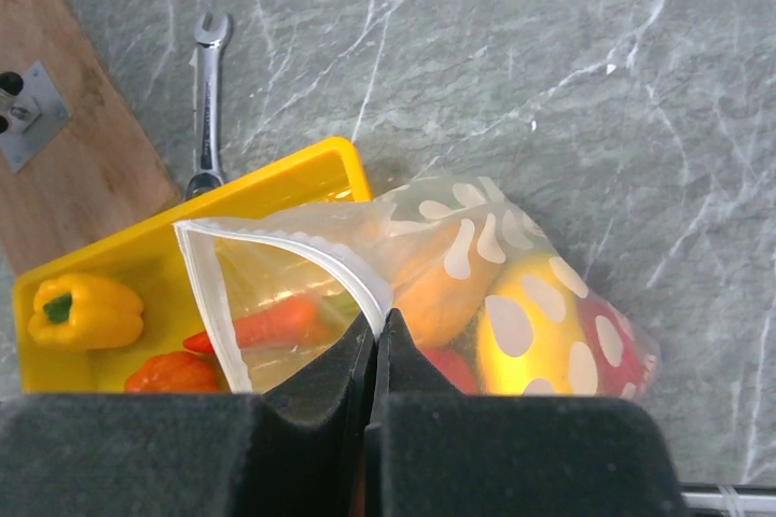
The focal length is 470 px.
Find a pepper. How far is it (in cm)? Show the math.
Location: (86, 318)
Edge pixels: (86, 274), (86, 349)
Size in the image = 349 - 274 = 75 px
True size ≈ 6.6 cm
Distance = focal length * true size / size in the image = 470 * 6.6 / 75 = 41.4 cm
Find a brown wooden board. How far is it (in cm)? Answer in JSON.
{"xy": [93, 185], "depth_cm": 50.2}
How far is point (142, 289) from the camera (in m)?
0.474
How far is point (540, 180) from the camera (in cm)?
38.0
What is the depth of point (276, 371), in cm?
19.7
